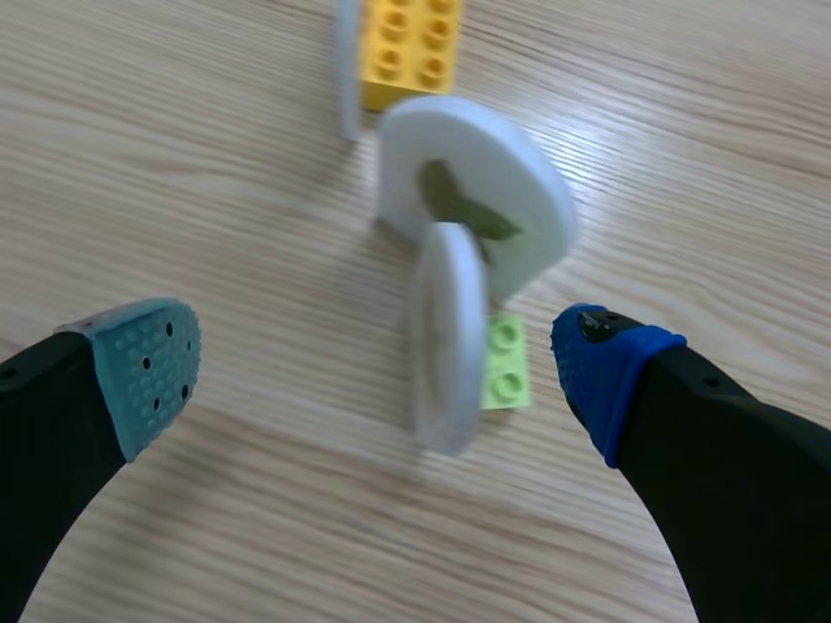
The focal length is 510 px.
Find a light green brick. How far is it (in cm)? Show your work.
Location: (507, 365)
Edge pixels: (506, 313), (506, 408)
Size in pixels = 408 - 313 = 95 px
Actual size ≈ 3.3 cm
Distance = focal length · actual size / size in pixels = 510 · 3.3 / 95 = 17.7 cm
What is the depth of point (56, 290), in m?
0.19
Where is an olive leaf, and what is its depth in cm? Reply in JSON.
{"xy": [446, 197], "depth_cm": 14.6}
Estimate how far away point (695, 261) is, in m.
0.21
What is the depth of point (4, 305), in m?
0.19
